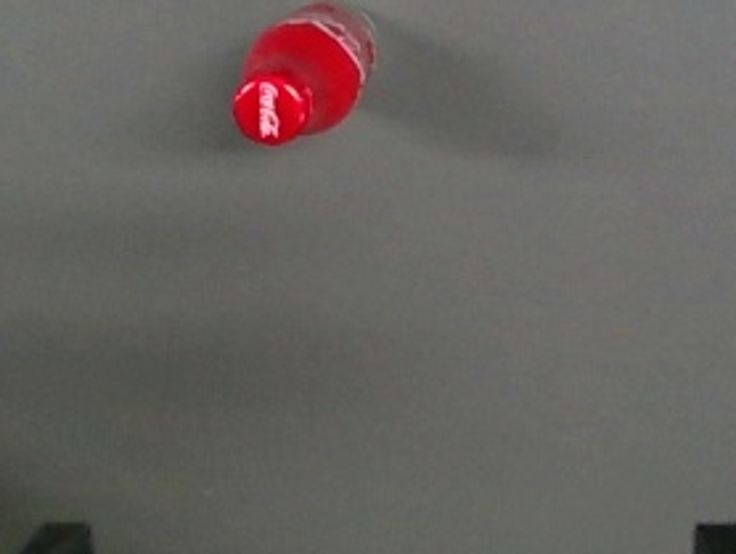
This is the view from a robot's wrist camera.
Question: Is the spot at pixel <305, 247> in excess of 420 mm from the lens?
A: No B: Yes
Answer: B

Question: Judge whether the spot at pixel <234, 27> lies more than 200 mm away from the camera.
A: No B: Yes
Answer: B

Question: Tell me how far into the scene the spot at pixel <597, 72> sits, measured from the camera.
A: 258 mm B: 551 mm
Answer: B

Question: Please give distance of the spot at pixel <597, 72> from the spot at pixel <252, 330>.
A: 251 mm B: 374 mm
Answer: A

Question: Report the depth value at the spot at pixel <83, 75>.
A: 1198 mm B: 575 mm C: 2498 mm D: 276 mm
Answer: B

Question: Depth to the spot at pixel <615, 269>, please.
A: 588 mm B: 126 mm C: 272 mm
Answer: A

Question: How far does the spot at pixel <252, 330> lie from the point of view of this shot?
A: 72 mm B: 148 mm C: 618 mm D: 302 mm
Answer: C

Question: Straight-line distance, the spot at pixel <83, 75> to the spot at pixel <615, 269>?
A: 481 mm B: 720 mm C: 321 mm
Answer: C

